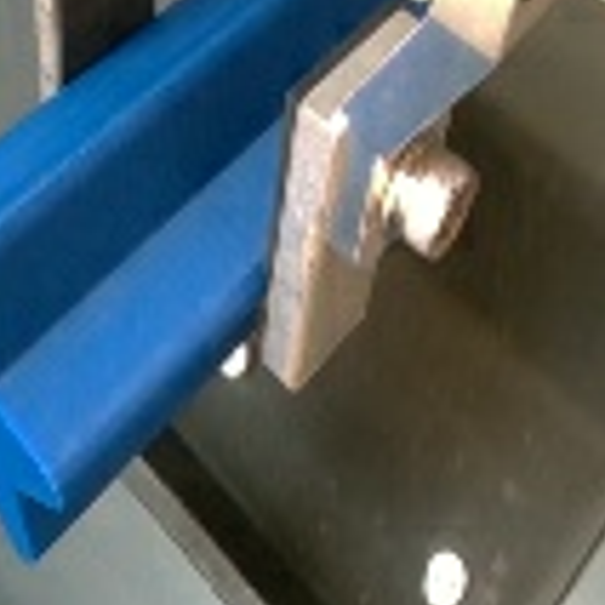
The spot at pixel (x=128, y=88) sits 137 millimeters from the camera.
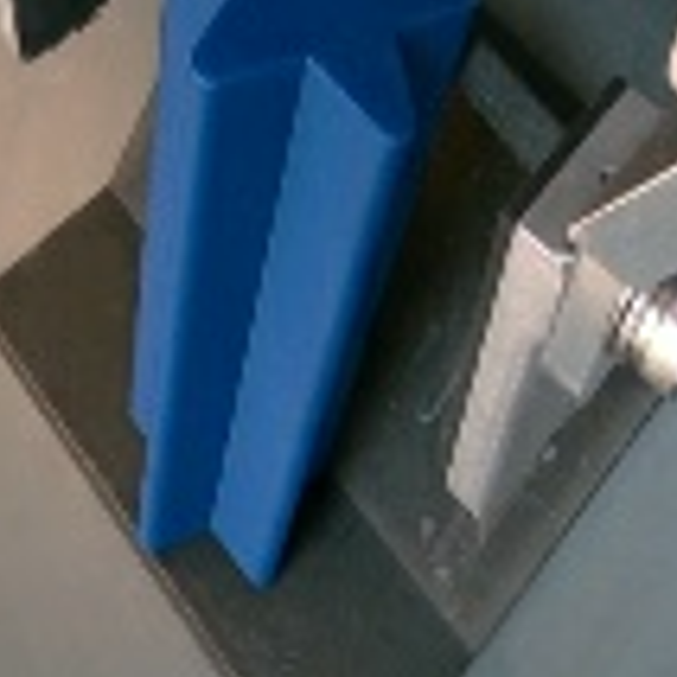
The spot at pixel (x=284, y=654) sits 201 millimeters from the camera.
